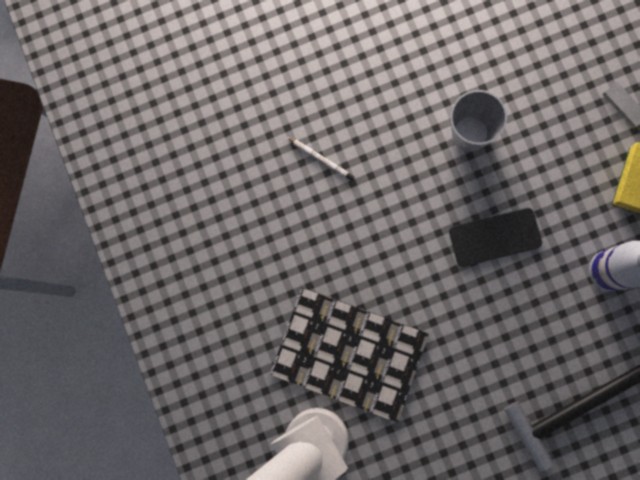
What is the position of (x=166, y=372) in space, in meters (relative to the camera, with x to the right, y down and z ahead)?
(-0.260, 0.224, 1.322)

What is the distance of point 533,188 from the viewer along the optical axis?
1.317 metres

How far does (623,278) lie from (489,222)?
0.240 metres

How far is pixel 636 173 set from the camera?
127.5 cm

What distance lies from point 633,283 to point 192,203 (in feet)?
2.371

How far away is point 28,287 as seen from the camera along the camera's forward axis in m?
1.739

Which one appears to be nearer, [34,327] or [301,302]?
[301,302]

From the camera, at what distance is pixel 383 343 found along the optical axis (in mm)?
1295

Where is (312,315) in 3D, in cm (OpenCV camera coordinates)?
(-1.3, 12.6, 130.8)

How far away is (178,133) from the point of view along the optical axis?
4.491 ft

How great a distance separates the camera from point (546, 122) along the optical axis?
1.329 metres

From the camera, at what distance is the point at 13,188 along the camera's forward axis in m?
1.578

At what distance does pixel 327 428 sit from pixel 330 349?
0.128m

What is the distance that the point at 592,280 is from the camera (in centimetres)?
129.1

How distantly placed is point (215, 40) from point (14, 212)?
0.567 m

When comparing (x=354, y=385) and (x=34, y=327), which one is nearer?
(x=354, y=385)

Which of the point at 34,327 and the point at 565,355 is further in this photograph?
the point at 34,327
